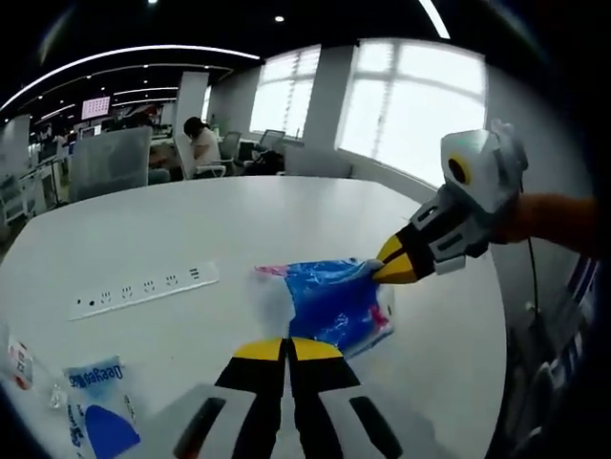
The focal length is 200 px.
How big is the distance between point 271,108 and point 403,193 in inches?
131.21

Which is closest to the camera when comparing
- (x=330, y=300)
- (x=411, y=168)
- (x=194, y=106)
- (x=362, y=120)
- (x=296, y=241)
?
(x=330, y=300)

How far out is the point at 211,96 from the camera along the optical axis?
5.28 m

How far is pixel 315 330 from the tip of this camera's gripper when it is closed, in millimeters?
45

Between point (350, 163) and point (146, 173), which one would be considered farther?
point (350, 163)

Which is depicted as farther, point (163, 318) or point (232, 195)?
point (232, 195)

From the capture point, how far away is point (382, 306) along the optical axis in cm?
19.6

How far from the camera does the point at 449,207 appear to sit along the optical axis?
0.16 metres

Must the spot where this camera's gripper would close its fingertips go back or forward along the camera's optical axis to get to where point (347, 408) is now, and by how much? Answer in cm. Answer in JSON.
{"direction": "back", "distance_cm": 7.9}

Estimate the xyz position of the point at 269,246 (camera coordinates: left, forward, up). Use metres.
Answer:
(0.057, 0.448, -0.008)

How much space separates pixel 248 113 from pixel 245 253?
16.631ft

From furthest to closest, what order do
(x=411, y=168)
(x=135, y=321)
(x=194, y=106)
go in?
(x=194, y=106) > (x=411, y=168) > (x=135, y=321)

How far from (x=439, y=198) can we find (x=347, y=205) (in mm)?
655

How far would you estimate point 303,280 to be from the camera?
17.0 cm

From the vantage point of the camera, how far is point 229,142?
267.4 cm

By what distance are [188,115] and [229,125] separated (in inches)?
51.34

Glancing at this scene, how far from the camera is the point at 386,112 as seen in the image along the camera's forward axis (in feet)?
6.37

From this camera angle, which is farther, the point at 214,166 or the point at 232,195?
the point at 214,166

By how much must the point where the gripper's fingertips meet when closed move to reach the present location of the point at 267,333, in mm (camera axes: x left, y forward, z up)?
(35, 137, -75)

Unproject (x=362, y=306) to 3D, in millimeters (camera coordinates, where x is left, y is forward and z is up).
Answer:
(-65, 184, -62)

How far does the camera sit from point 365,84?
2033 mm

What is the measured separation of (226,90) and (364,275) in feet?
22.84

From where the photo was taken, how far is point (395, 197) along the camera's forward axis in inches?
49.62

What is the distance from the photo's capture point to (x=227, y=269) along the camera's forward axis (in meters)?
0.36

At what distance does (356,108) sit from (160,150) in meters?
2.83

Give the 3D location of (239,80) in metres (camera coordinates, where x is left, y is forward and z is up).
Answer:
(1.594, 4.268, 4.595)

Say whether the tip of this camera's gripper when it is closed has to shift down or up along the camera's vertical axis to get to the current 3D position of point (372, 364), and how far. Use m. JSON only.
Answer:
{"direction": "down", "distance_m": 0.123}
